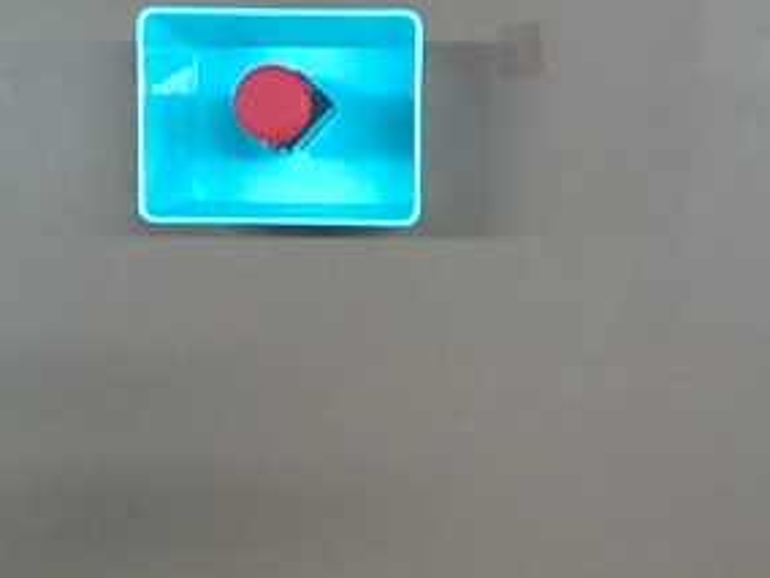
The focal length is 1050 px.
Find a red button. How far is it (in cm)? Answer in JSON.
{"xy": [272, 96], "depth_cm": 51.7}
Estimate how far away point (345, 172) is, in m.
0.598
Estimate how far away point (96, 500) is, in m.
0.615
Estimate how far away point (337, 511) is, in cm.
61.4
